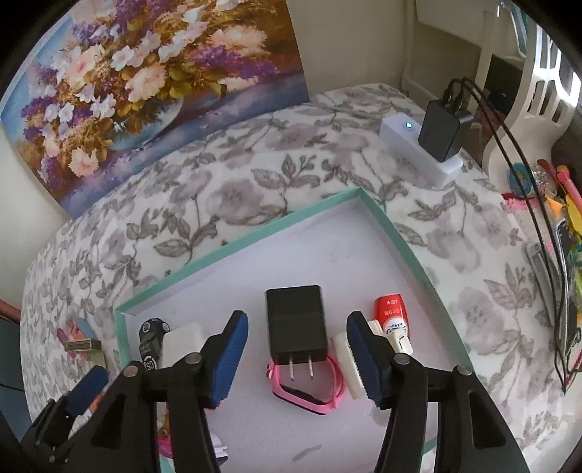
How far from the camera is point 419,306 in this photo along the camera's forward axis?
0.559ft

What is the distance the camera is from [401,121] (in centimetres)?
23.4

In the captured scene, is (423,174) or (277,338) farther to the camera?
(423,174)

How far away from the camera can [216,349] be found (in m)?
0.079

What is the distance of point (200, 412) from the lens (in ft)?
0.159

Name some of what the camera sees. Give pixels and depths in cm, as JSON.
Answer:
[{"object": "pink watch", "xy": [309, 393], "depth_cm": 15.7}, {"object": "black plug adapter", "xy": [296, 324], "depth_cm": 14.3}]

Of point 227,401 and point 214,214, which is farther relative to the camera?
point 214,214

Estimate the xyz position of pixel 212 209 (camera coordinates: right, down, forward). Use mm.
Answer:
(-99, -57, 251)

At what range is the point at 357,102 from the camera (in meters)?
0.306

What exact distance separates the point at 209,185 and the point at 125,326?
0.672 feet

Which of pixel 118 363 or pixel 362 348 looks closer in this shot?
pixel 362 348

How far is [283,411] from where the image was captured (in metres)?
0.154

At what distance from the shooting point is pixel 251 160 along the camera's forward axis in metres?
0.274

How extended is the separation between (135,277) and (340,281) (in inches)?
9.67

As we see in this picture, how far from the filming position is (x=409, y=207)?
0.213 metres

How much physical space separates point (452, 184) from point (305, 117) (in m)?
0.234

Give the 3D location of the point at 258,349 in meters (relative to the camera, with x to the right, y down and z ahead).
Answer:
(-0.032, 0.080, 0.178)

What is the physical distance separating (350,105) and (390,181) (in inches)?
7.18
